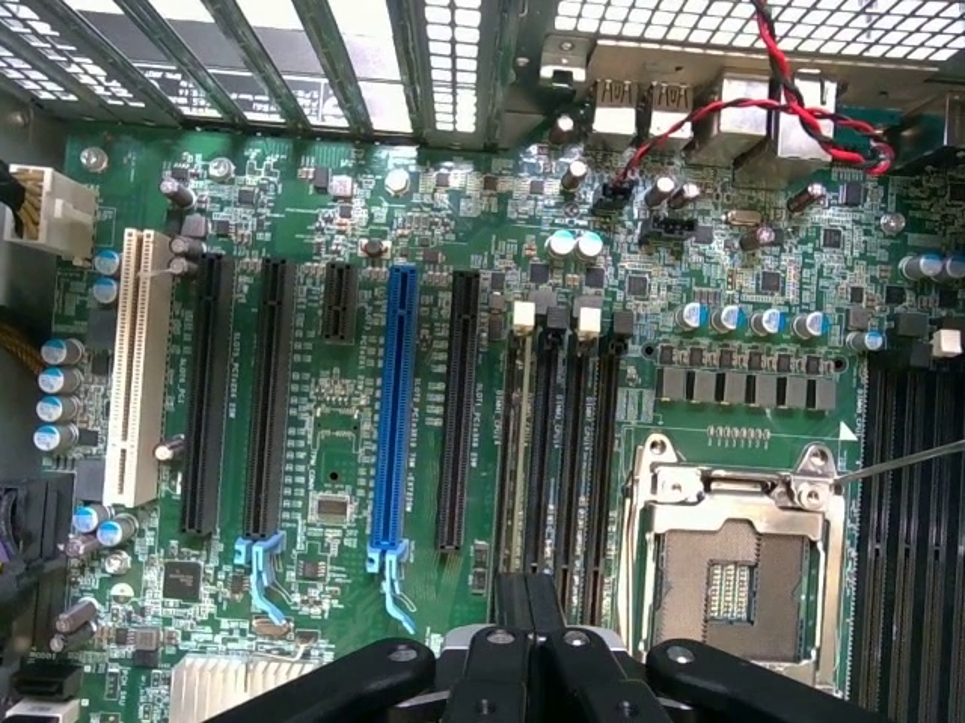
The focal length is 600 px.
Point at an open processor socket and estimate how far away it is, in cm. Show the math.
Location: (732, 579)
Edge pixels: (623, 555), (842, 568)
Span in pixels = √((842 - 623)² + (568 - 555)²) = 219 px
Actual span ≈ 7.7 cm
Distance from the camera = focal length × actual span / span in pixels = 600 × 7.7 / 219 = 21.1 cm
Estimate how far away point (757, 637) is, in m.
0.199
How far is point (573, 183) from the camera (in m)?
0.197
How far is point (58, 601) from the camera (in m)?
0.191
